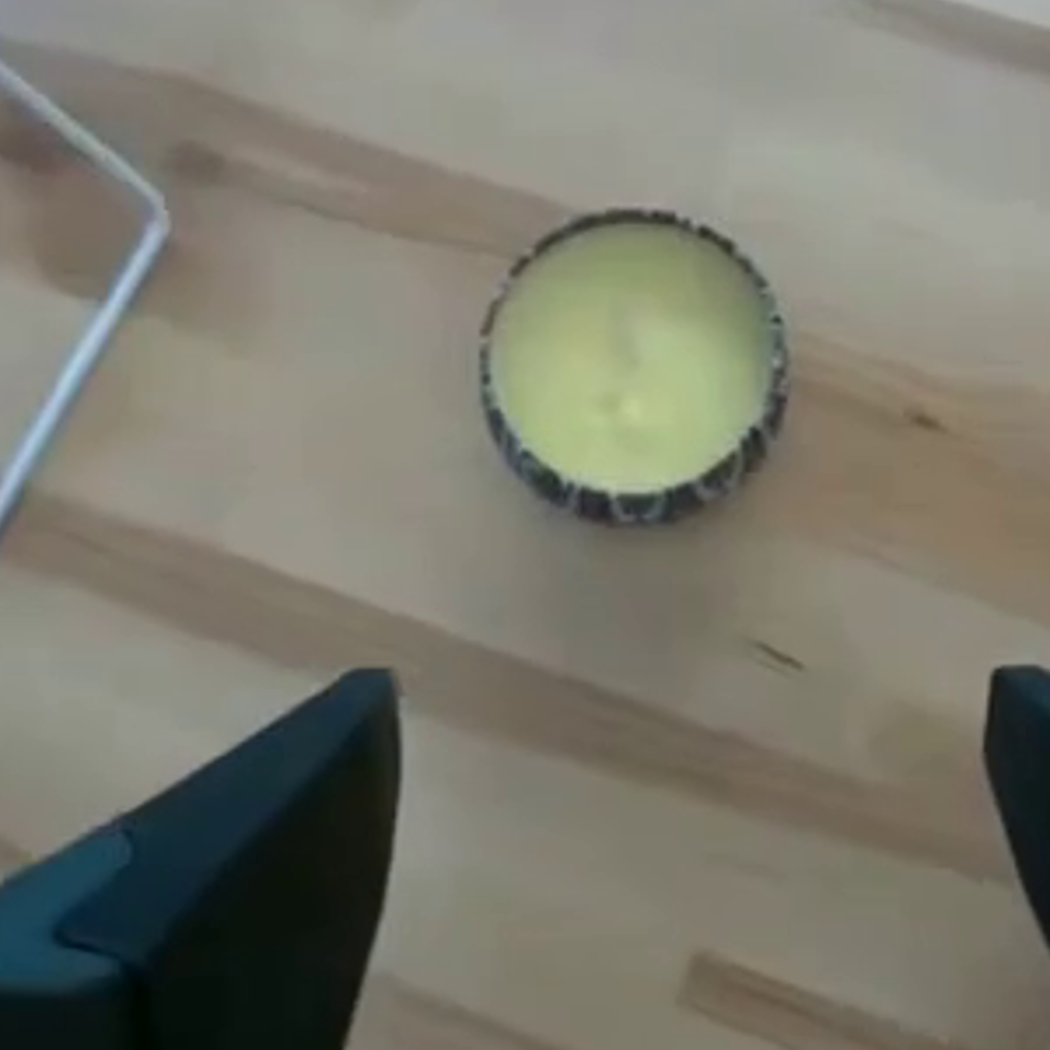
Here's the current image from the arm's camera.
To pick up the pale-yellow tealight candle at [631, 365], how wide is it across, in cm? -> About 5.9 centimeters.
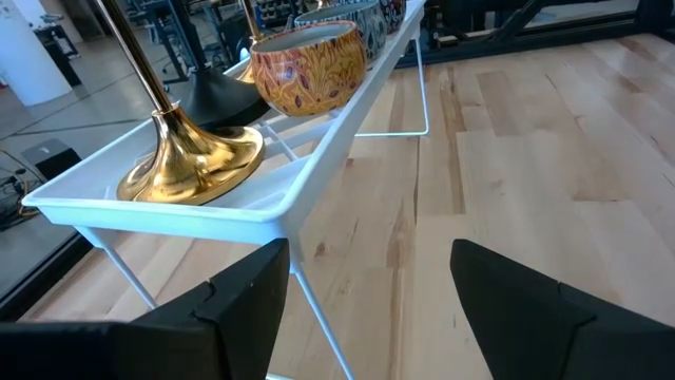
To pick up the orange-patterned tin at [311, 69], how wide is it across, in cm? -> About 6.2 centimeters.
